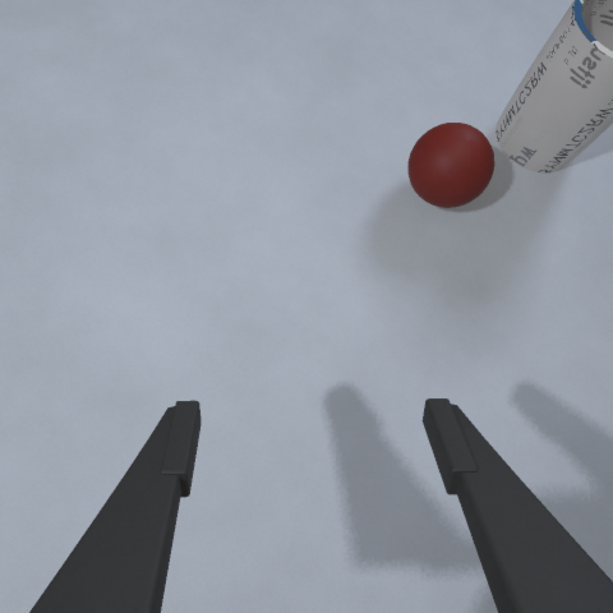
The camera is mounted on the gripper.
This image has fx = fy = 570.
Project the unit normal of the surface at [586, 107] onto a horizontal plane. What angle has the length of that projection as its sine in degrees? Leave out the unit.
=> 89
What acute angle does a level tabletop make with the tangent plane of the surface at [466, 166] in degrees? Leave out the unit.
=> 37
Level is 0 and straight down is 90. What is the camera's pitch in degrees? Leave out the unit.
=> 66
